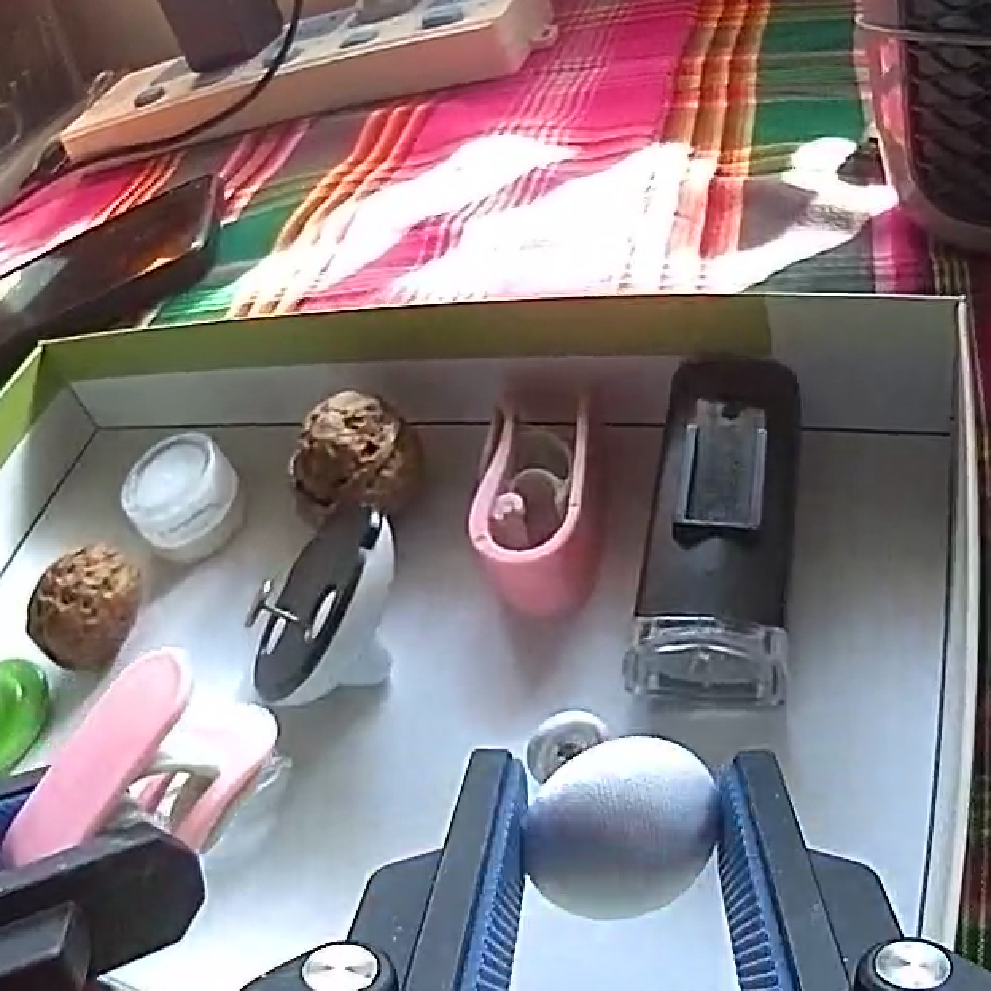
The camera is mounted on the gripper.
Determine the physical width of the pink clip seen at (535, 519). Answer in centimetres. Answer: 2.4
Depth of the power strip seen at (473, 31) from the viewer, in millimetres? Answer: 355
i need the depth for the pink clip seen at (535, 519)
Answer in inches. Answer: 7.4
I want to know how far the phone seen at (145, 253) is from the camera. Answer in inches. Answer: 12.4
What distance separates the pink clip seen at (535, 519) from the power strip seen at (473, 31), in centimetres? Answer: 26.4
